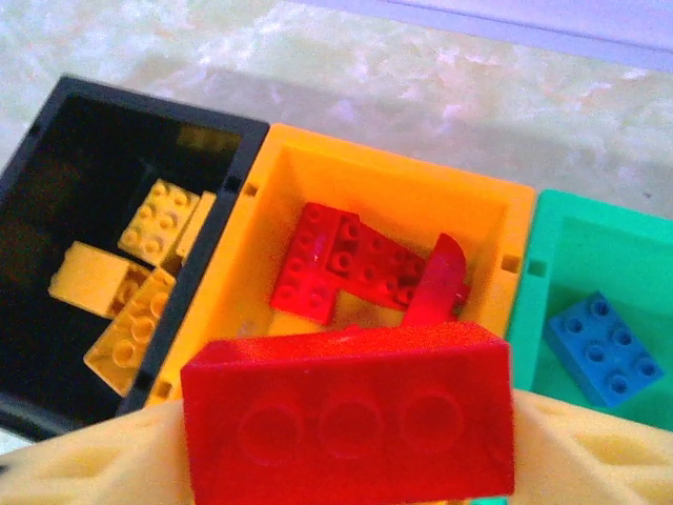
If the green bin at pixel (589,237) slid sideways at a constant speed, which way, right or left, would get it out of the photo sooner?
right
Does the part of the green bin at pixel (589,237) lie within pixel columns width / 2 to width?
yes
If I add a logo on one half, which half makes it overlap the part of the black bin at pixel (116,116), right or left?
left
